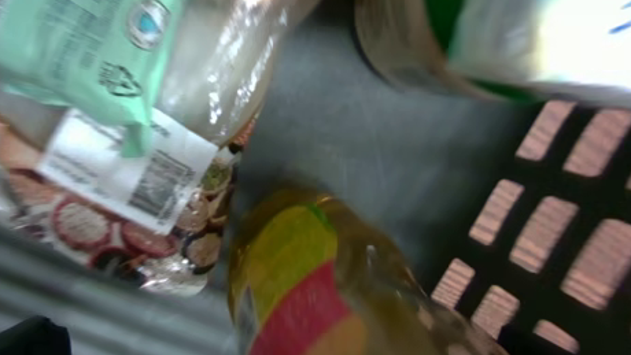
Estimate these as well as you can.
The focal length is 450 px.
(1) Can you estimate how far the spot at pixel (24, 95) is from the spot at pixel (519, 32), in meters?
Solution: 0.137m
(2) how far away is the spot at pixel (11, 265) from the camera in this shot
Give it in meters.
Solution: 0.165m
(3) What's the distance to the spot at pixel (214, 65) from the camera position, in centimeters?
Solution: 13.7cm
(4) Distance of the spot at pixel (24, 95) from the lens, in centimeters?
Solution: 13.3cm
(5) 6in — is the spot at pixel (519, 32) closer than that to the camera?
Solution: yep
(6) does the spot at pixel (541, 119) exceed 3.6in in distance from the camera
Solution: yep
